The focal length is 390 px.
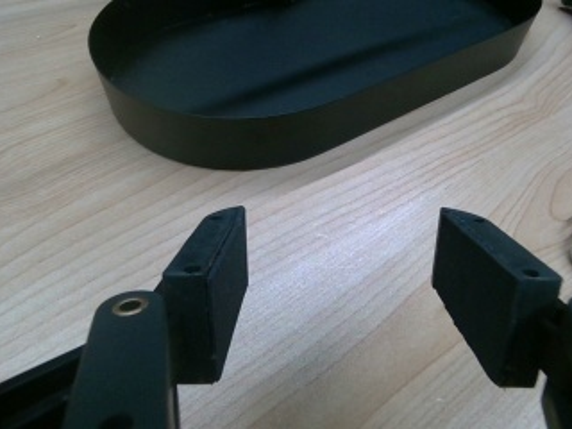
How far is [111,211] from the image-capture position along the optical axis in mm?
168

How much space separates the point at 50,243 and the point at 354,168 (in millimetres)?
134

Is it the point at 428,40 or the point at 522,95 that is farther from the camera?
the point at 428,40

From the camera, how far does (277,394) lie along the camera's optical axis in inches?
4.90

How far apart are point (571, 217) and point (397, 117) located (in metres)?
0.096

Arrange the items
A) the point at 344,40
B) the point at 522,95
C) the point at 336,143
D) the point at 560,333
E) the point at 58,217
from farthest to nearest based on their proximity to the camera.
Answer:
the point at 344,40 > the point at 522,95 > the point at 336,143 > the point at 58,217 > the point at 560,333

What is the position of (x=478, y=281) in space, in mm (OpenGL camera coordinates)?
(40, -14, -79)

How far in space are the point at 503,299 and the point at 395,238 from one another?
9.1 centimetres

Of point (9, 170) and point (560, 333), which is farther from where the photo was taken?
point (9, 170)

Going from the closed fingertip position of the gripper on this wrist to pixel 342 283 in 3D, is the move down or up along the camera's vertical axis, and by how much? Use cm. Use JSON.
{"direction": "down", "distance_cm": 1.9}

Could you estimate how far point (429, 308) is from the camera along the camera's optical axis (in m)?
0.143

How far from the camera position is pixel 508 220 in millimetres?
168

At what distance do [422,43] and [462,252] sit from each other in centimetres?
21.8

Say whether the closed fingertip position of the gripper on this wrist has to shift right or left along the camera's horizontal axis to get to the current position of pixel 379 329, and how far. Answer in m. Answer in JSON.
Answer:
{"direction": "right", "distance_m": 0.019}

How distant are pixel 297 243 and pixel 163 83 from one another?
0.127 meters

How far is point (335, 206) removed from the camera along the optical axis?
17.2cm

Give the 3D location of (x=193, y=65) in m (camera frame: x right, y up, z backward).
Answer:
(-0.054, 0.088, -0.230)

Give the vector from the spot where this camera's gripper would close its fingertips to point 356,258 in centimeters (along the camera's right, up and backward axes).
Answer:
(1.4, -1.0, -4.3)

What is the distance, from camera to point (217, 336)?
75 millimetres

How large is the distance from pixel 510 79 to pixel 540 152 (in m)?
0.068

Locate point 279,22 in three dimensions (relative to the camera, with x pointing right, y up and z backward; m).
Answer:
(-0.004, 0.131, -0.265)

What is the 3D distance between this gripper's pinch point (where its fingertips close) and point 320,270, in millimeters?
42

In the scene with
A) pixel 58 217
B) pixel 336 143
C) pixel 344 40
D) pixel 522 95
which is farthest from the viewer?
pixel 344 40

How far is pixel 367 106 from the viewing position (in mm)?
187

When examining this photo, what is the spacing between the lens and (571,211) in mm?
172

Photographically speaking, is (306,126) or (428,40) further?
(428,40)

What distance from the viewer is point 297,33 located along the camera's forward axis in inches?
10.14
